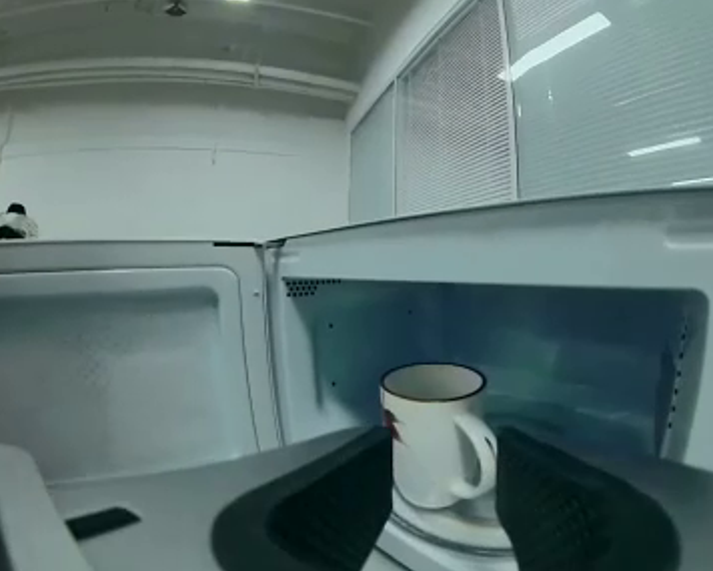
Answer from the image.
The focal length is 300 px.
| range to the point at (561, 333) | 30.8 cm. |
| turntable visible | Yes. |
